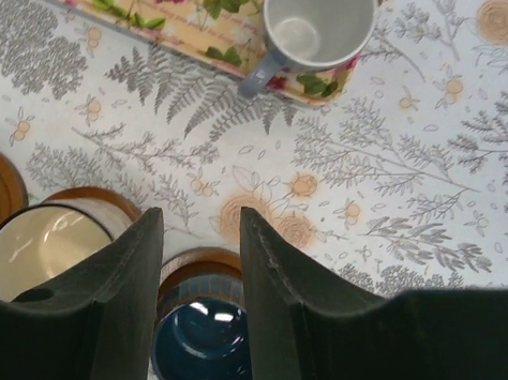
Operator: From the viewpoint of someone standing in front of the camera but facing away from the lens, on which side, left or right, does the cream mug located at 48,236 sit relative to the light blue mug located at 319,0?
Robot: Left.
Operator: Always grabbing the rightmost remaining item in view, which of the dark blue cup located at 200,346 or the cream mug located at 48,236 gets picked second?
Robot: The cream mug.
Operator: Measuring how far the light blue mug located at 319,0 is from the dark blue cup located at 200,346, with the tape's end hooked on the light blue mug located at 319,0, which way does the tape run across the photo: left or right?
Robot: Left.
